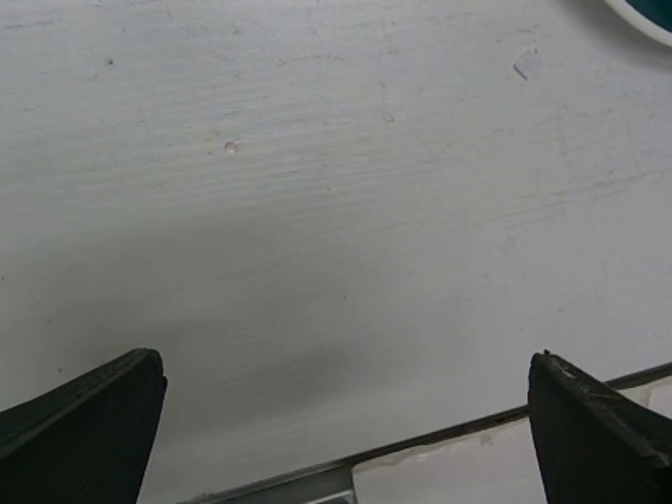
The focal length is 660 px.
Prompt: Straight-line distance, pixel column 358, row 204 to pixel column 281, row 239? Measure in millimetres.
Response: approx. 30 millimetres

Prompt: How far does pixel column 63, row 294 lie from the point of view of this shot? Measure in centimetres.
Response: approx. 22.0 centimetres

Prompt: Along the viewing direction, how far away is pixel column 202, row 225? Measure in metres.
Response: approx. 0.224 metres

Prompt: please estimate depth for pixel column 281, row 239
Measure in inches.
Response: approx. 9.1 inches

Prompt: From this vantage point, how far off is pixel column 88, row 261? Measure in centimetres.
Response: approx. 21.8 centimetres

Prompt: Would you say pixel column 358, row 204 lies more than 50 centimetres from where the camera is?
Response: no

